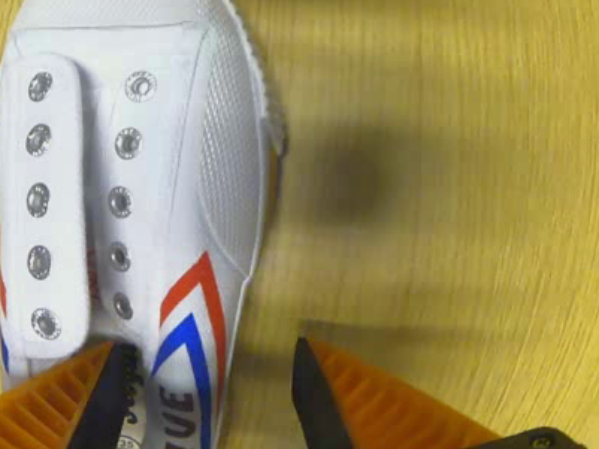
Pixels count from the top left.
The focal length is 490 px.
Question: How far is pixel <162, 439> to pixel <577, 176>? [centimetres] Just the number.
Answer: 19.2

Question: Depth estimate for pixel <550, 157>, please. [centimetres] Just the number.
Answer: 18.1

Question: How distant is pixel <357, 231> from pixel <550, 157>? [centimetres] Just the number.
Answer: 8.7

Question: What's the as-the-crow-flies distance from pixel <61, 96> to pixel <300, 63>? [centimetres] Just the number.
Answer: 8.9

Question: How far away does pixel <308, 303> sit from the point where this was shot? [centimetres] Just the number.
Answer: 18.6

